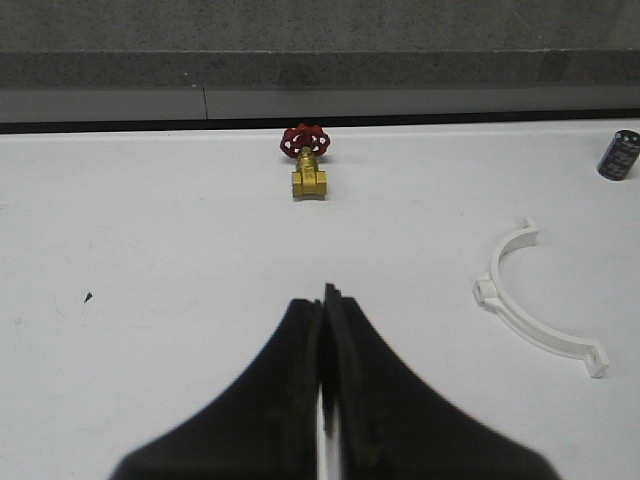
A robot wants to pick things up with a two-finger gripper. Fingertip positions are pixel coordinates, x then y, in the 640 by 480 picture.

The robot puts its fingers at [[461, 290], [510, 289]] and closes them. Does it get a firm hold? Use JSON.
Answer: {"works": true}

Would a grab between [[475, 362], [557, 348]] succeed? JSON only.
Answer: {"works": false, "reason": "finger_hits_object"}

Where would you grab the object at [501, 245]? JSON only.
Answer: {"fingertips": [[462, 292], [510, 290]]}

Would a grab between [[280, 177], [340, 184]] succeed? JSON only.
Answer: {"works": true}

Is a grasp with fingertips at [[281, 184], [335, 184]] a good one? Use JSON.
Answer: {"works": true}

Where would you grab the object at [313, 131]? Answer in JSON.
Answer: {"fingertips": [[286, 165], [328, 168]]}

